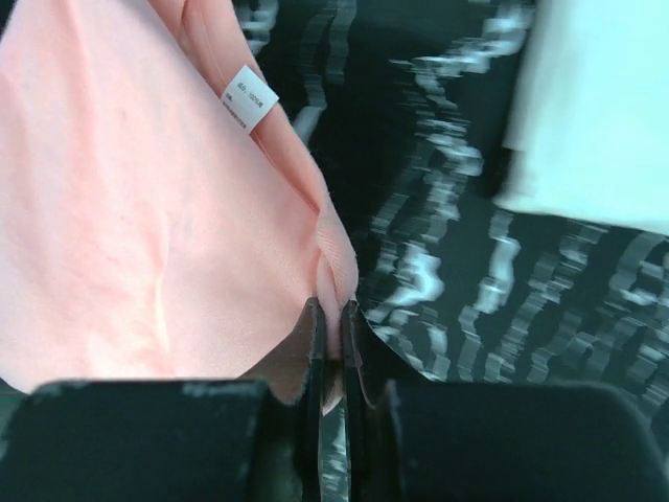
Distance of point (129, 129) relative to point (628, 68) (centimetres)? 25.5 cm
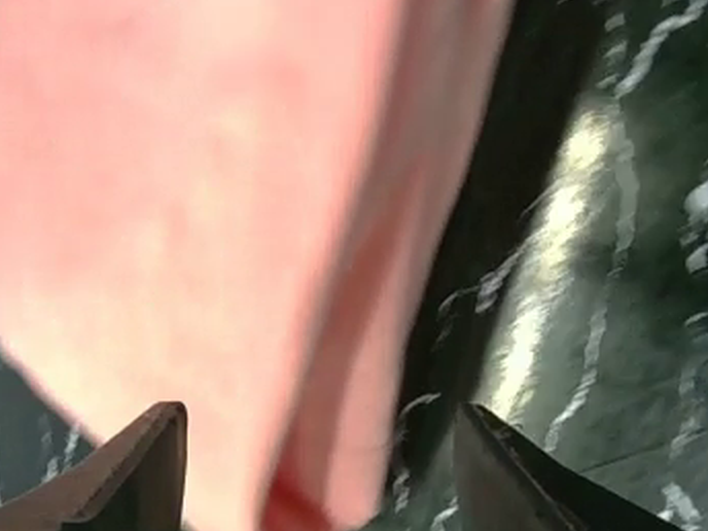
Distance of point (552, 134) relative to point (3, 280) (centimetres)? 18.0 cm
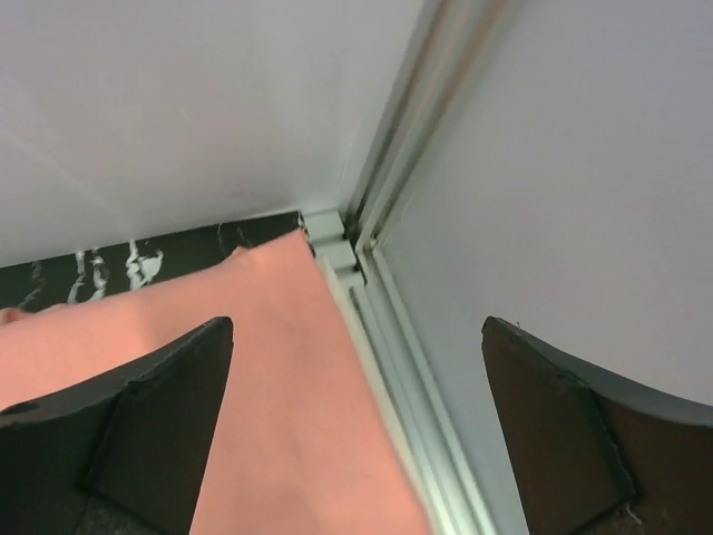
Distance of point (137, 308) relative to point (689, 398) (centimetres)? 25.4 cm
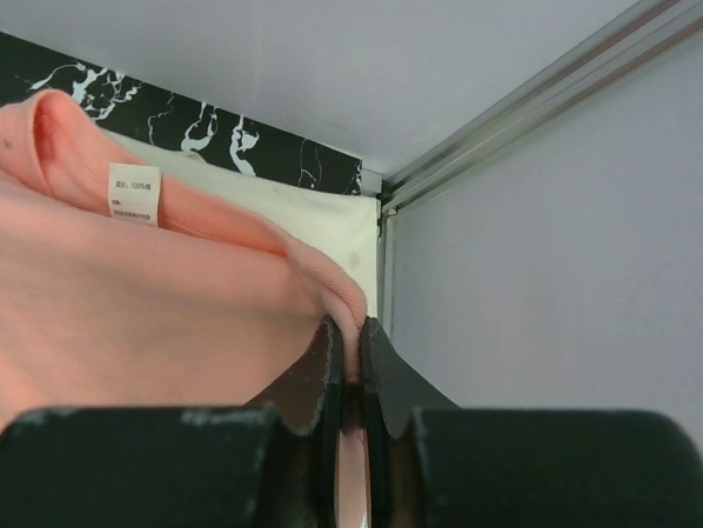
Distance of point (88, 325) relative to point (386, 28) (centimetres)? 25.4 cm
